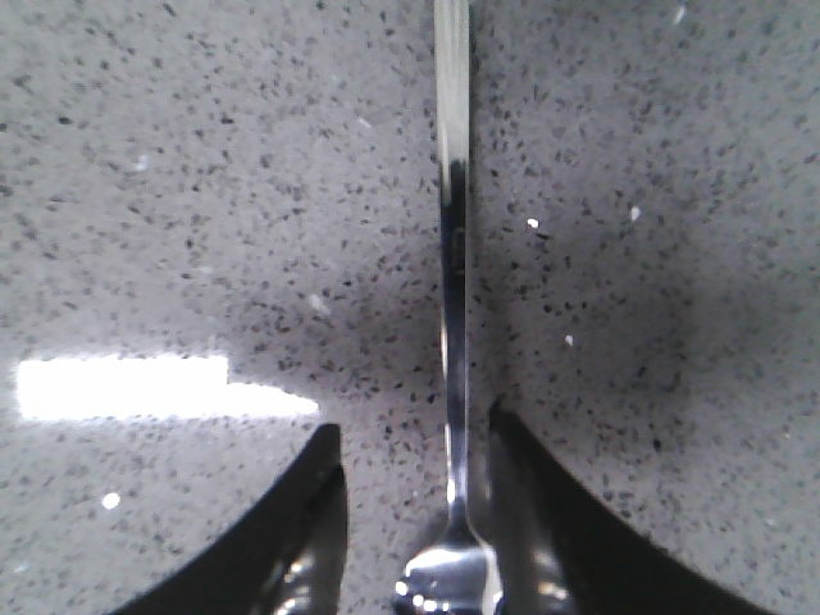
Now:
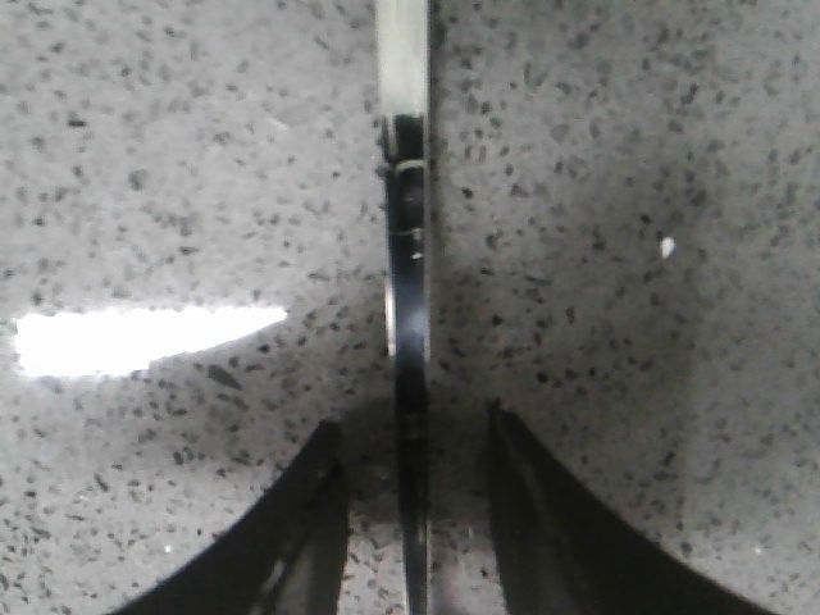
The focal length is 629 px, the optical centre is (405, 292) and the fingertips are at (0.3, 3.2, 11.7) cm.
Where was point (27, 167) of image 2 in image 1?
[190, 150]
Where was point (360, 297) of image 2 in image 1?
[418, 247]
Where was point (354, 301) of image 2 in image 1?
[413, 249]
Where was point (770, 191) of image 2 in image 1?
[706, 175]
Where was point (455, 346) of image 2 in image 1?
[485, 284]
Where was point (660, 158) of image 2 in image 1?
[628, 151]
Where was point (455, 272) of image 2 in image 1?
[485, 229]
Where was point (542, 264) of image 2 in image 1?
[547, 225]
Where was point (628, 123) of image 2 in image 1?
[605, 127]
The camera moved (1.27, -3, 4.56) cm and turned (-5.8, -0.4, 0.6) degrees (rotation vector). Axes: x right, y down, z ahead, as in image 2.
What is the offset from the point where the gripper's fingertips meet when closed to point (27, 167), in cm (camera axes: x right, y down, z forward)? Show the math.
In image 1: (190, 150)
Lens distortion: small
Without the rotation = (190, 150) rotated by (5.8, 0.4, -0.6) degrees = (187, 84)
Disparity in x = 187 − 27 = 160 px
Pixels from centre = 187 − 405 = -218 px
Depth = (focal length × move right − pixels from centre × move ahead) ÷ disparity = (629 × 1.27 − (-218) × 4.56) ÷ 160 = (798.83 − (-994.08)) ÷ 160 = 1792.91 ÷ 160 = 11.2 cm
Right of the camera = (x − centre x) × depth ÷ focal length = (27 − 405) × 11.2 ÷ 629 = -6.7 cm
Down from the camera = (y − centre y) × depth ÷ focal length = (167 − 292) × 11.2 ÷ 629 = -2.2 cm
From the fingertips = (right, down, depth) − fingertips = (-6.7, -2.2, 11.2) − (0.3, 3.2, 11.7) = (-7.0, -5.4, -0.5) cm
Is that point where the fingertips would close? no
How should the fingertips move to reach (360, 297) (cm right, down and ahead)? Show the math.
In image 1: (418, 247)
Lens distortion: small
Without the rotation = (418, 247) rotated by (5.8, 0.4, -0.6) degrees = (422, 182)
Disparity in y = 182 − 297 = -115 px
Pixels from centre = 182 − 292 = -110 px
Depth = (focal length × move down − pixels from centre × move ahead) ÷ disparity = (629 × (-3) − (-110) × 4.56) ÷ (-115) = (-1887 − (-501.6)) ÷ (-115) = -1385.4 ÷ (-115) = 12.0 cm
Right of the camera = (x − centre x) × depth ÷ focal length = (360 − 405) × 12.0 ÷ 629 = -0.9 cm
Down from the camera = (y − centre y) × depth ÷ focal length = (297 − 292) × 12.0 ÷ 629 = 0.1 cm
From the fingertips = (right, down, depth) − fingertips = (-0.9, 0.1, 12.0) − (0.3, 3.2, 11.7) = (-1.2, -3.1, 0.3) cm
Is that point where the fingertips would close? no
